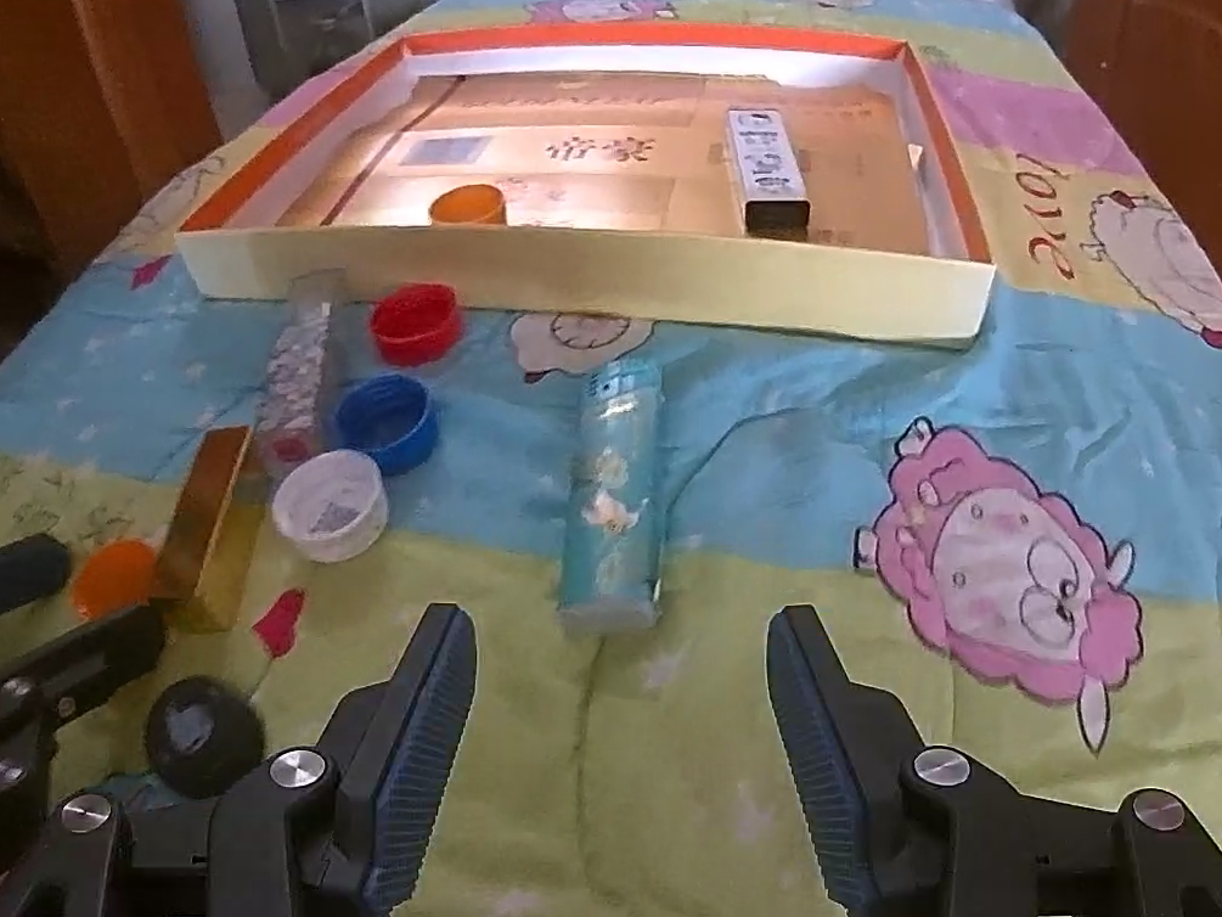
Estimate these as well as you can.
Down or up in the picture: which way must the red cap at <414, 327> go to end up at the white cap at <333, 508>?
down
Is the red cap at <414, 327> too wide to fit between gripper fingers that open to 70 millimetres? Reply YES or NO.
NO
Which way, right or left, should the white cap at <333, 508> be shifted to be centred horizontally in the image?
right
